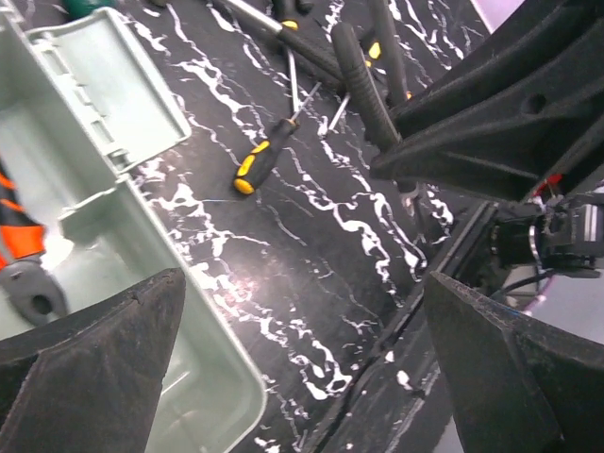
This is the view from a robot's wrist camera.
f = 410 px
[request] How far is point (125,188) from where the picture was taken (centimeters)? Reply in plain English.
[reply] It's 23 cm away.
[request] How far from the camera would you say point (83,57) is (centimeters)? Reply in plain English.
[reply] I'd estimate 24 cm.
[request] Which one is more distant from the lens: point (256,120) or point (546,122)? Reply in plain English.
[reply] It's point (256,120).
[request] Determine whether point (411,298) is positioned farther from the camera than point (256,427). Answer yes or no.
[reply] yes
[request] Say the depth of point (439,394). In centimeters, please. Reply in plain English.
[reply] The depth is 45 cm.
[request] Estimate the real-world distance between point (439,394) and point (83,57). In centimeters, please. Reply in plain English.
[reply] About 46 cm.
